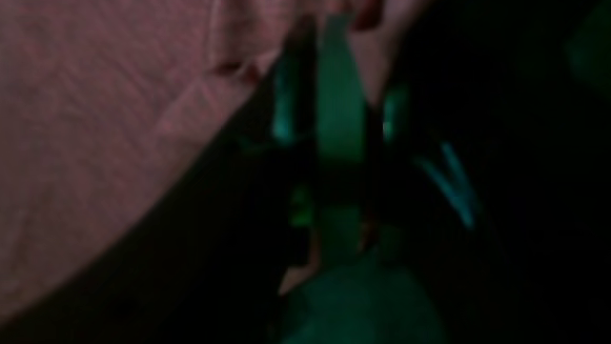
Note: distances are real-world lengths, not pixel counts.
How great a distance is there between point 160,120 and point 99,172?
5.5cm

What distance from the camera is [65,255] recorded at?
0.892 feet

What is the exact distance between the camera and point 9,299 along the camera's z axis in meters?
0.358

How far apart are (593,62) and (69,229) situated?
22.9 cm

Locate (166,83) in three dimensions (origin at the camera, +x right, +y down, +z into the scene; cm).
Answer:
(-3.9, -2.5, 16.6)

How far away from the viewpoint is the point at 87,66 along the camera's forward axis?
195mm

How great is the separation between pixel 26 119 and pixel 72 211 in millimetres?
42

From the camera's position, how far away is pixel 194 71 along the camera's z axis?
15.4 centimetres

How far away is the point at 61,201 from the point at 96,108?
0.220 feet

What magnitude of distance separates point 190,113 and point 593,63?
0.356 feet

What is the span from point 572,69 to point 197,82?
9.9 cm

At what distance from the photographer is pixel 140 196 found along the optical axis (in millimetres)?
203

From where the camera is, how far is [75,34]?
19.3cm

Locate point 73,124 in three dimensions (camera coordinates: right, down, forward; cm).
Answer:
(-8.5, -1.8, 21.9)

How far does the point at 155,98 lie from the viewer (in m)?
0.174

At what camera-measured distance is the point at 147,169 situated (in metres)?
0.192

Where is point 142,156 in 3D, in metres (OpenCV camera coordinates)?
(-0.052, -0.006, 0.191)

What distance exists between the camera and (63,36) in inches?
7.80
